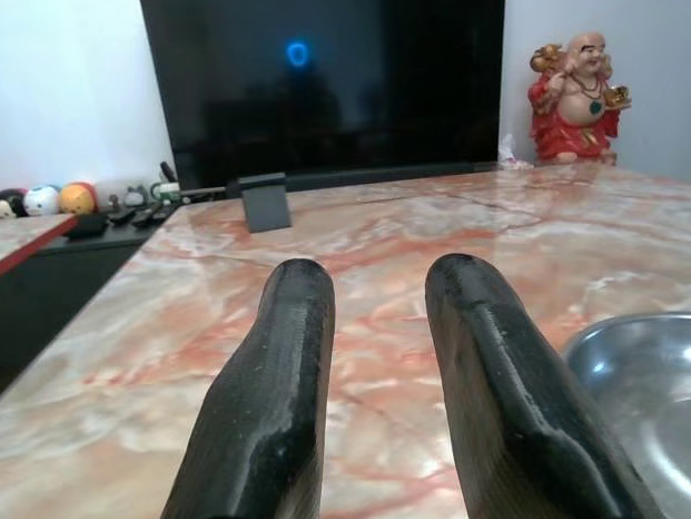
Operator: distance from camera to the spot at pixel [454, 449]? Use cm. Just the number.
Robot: 8.6
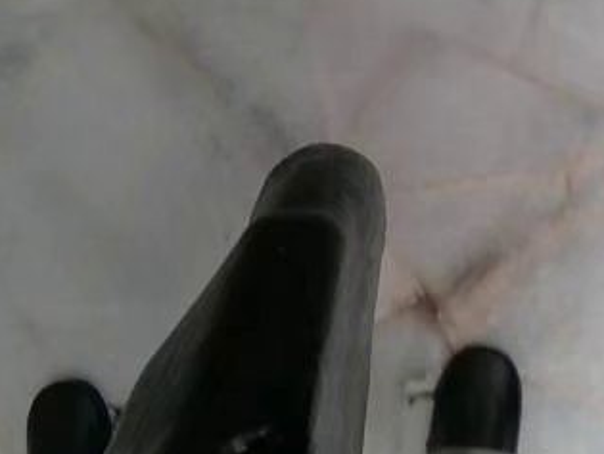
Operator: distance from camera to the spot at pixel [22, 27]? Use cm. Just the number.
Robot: 76.1
